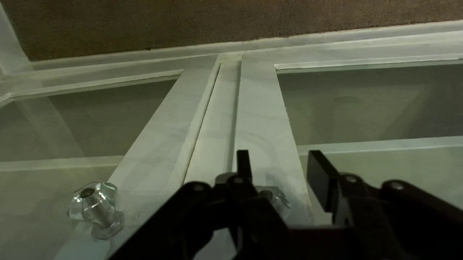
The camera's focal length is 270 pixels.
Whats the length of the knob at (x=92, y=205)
around 1.5 in
